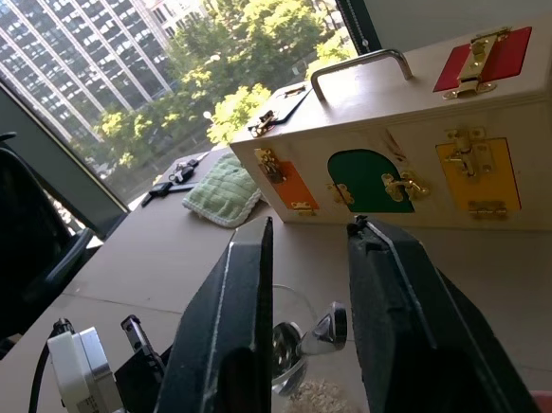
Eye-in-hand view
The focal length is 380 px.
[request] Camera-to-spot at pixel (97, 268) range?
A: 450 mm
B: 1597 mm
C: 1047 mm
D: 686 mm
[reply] D
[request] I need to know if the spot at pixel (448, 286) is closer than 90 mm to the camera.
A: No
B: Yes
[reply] B
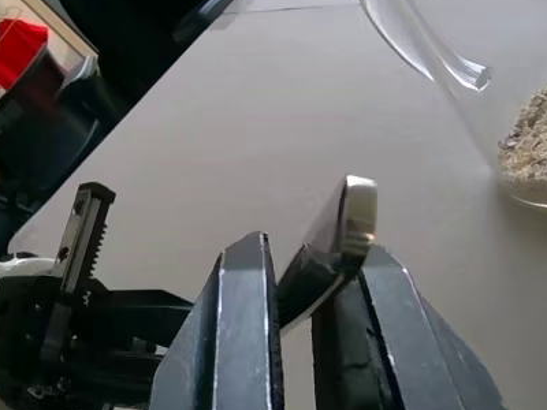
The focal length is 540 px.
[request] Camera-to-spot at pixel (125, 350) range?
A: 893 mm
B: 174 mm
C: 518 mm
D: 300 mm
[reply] B
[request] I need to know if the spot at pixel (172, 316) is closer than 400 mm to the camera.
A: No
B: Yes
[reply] B
